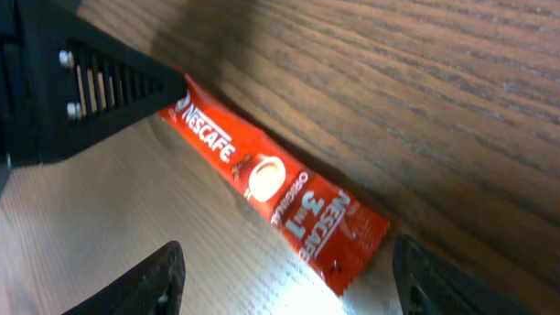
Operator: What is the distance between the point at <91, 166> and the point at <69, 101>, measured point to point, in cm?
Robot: ~13.5 cm
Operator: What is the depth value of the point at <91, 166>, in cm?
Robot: Estimated at 23.7 cm.
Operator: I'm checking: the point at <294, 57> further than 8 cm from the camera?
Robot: Yes.
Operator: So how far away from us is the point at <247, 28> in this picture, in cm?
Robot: About 16.5 cm.
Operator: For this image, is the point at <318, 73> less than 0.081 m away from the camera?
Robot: No.
